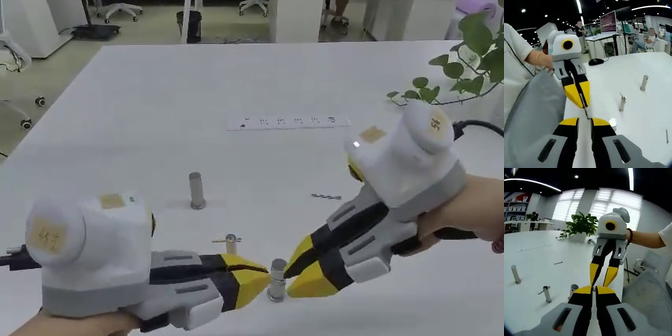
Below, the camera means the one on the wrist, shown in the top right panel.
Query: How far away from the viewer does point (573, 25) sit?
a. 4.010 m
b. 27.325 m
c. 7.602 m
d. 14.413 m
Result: a
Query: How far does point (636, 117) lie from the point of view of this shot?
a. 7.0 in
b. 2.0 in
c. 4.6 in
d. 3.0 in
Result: a
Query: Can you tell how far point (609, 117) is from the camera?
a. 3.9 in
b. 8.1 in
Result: b
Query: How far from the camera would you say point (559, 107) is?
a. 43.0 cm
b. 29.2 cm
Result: b
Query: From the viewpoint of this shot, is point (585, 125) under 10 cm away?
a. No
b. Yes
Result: a
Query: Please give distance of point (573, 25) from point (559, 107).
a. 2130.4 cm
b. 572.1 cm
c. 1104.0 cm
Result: b
